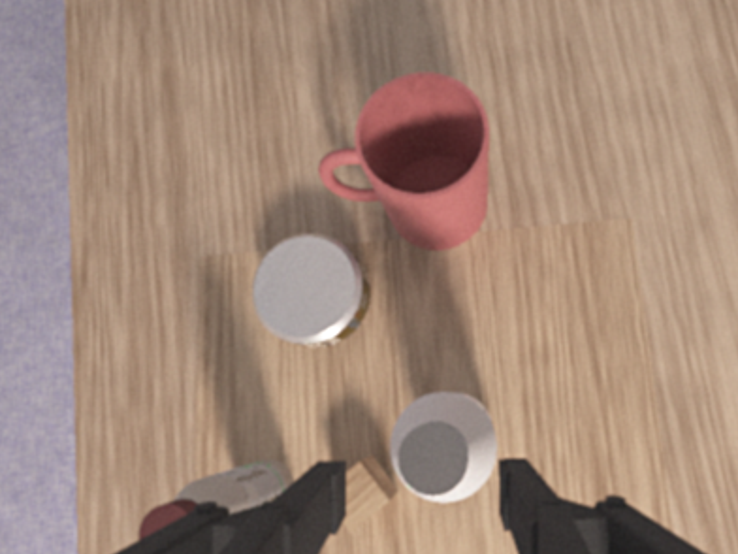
Along the viewing direction, how far away is the block seen at <366, 492>?
Answer: Close to 11.8 inches.
Estimate the camera's range to the mug seen at <420, 157>.
Answer: Roughly 15.1 inches.
The can seen at <311, 291>: how much farther than the bottle seen at <443, 447>?
Answer: My estimate is 6.6 inches.
Is the point at <42, 51> at less than 97 inches from the camera? Answer yes or no.
Answer: yes
Between the point at <531, 456> and the point at <51, 402>, what's closest to the camera?
Answer: The nearer one is the point at <531, 456>.
What's the z-distance of the point at <172, 462> from the camera?
Answer: Around 14.9 inches.
